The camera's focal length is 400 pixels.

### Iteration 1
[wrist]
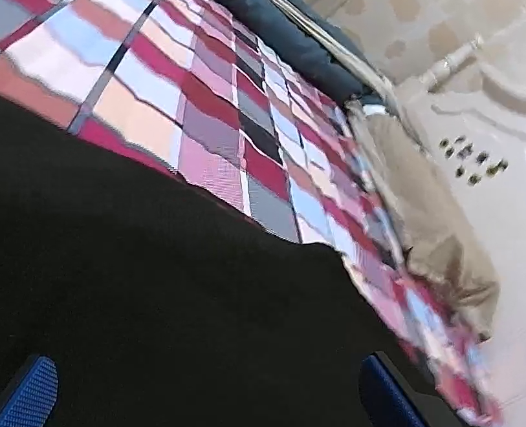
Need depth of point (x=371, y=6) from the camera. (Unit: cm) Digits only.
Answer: 158.0

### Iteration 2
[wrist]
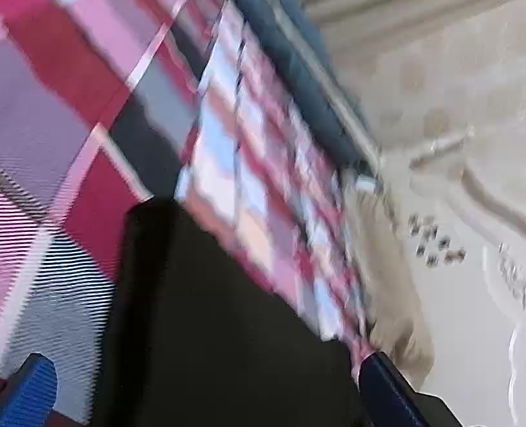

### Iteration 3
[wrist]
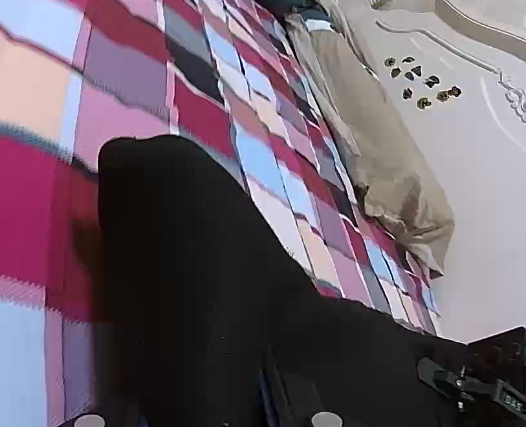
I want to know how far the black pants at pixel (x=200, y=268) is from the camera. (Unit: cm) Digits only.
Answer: 11.5
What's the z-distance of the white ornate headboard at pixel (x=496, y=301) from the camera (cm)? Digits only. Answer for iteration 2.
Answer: 103.0

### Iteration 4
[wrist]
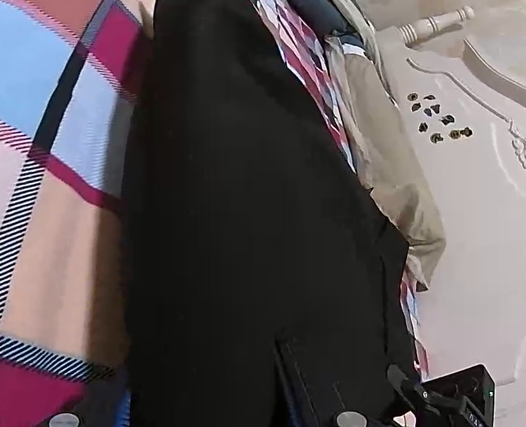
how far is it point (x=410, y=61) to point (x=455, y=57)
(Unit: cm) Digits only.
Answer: 18.1
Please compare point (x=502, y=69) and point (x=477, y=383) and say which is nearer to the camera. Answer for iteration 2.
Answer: point (x=477, y=383)
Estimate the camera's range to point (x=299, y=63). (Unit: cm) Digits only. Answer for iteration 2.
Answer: 87.9
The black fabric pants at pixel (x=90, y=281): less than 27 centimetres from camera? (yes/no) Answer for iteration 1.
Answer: Yes.
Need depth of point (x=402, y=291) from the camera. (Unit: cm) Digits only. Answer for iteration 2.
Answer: 79.0
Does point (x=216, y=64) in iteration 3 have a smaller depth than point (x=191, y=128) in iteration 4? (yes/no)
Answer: No.
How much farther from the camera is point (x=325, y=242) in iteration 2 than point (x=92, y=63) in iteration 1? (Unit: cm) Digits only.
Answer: 40.8
